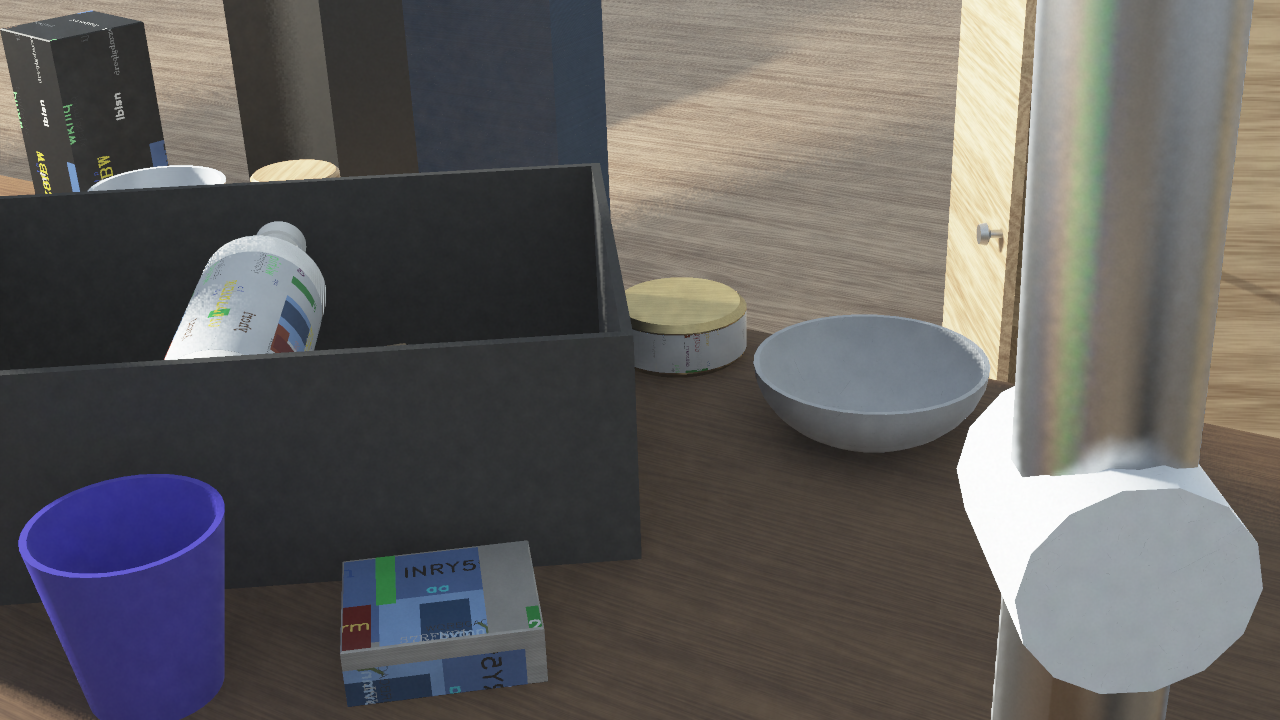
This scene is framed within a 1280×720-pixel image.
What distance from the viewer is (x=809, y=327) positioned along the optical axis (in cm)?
87.6

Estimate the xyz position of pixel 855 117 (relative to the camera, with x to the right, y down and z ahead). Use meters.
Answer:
(0.561, -0.631, 3.859)

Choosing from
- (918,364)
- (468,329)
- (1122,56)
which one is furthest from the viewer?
(468,329)

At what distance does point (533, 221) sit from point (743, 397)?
17.0 centimetres

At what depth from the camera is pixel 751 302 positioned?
9.099 feet

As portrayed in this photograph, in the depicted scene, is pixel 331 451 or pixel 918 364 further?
pixel 918 364

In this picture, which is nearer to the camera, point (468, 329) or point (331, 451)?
point (331, 451)

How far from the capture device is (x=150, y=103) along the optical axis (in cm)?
105.3

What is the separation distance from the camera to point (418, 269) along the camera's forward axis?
923mm

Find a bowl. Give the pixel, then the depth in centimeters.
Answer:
(871, 380), 87.6 centimeters

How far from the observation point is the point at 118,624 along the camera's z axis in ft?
1.93

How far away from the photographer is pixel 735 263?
2.96 m

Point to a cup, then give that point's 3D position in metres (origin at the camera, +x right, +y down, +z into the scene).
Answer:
(141,613), at (-0.198, 0.101, 0.589)

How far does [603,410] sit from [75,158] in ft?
1.72

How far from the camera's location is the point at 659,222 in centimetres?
318.4

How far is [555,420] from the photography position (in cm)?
69.0

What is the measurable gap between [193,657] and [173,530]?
0.06 metres

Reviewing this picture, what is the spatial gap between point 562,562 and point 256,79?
269.3cm

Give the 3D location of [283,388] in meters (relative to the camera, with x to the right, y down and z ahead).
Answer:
(-0.161, 0.013, 0.671)
